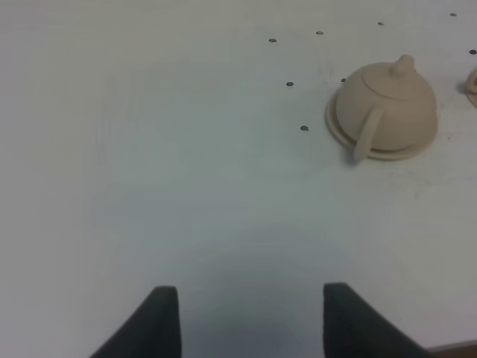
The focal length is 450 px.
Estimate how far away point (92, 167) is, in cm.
38.2
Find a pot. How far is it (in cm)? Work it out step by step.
Pixel: (388, 109)
Edge pixels: (329, 127), (435, 98)
Apparent size = √((435 - 329)² + (127 - 98)²) = 110 px
Real size ≈ 8.8 cm
Depth = focal length · real size / apparent size = 450 · 8.8 / 110 = 36.0 cm
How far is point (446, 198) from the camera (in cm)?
36.1
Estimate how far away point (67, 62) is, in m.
0.473
